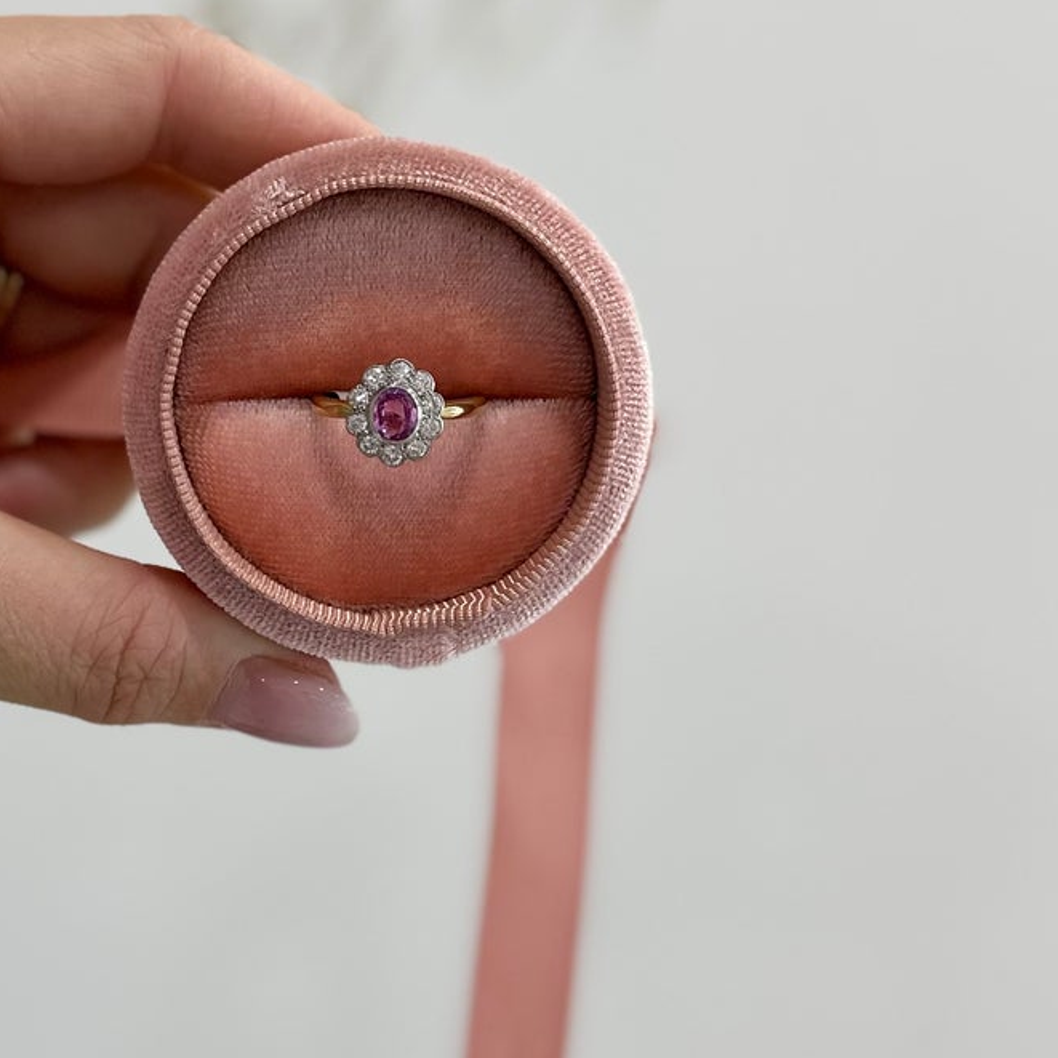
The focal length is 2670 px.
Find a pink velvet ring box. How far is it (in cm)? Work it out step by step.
Position in the image: (344, 320)
Opposite edges: (154, 284), (621, 517)
Span in pixels = sqrt((621 - 154)**2 + (517 - 284)**2) = 522 px
Actual span ~ 5.2 cm
Distance from the camera = focal length * actual span / span in pixels = 2670 * 5.2 / 522 = 26.6 cm
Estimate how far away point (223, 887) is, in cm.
41.2
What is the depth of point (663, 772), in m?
0.398
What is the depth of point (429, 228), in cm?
26.5
